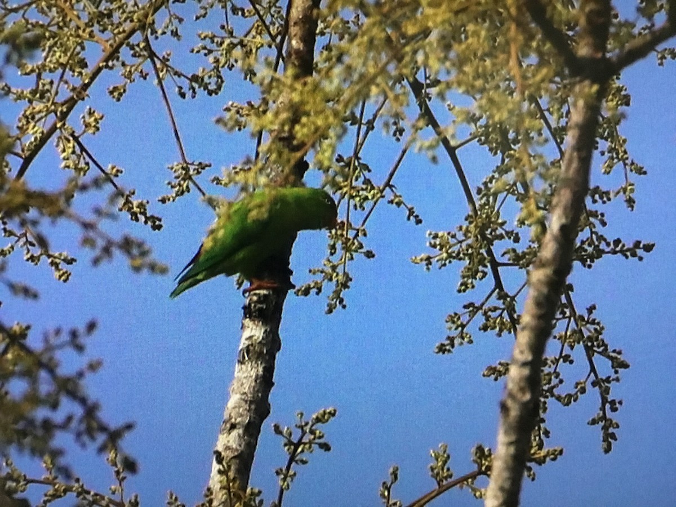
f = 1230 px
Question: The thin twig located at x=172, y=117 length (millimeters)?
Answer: About 120 millimeters, I think.

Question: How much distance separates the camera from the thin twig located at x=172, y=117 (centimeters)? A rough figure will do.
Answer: The depth is 81 centimeters.

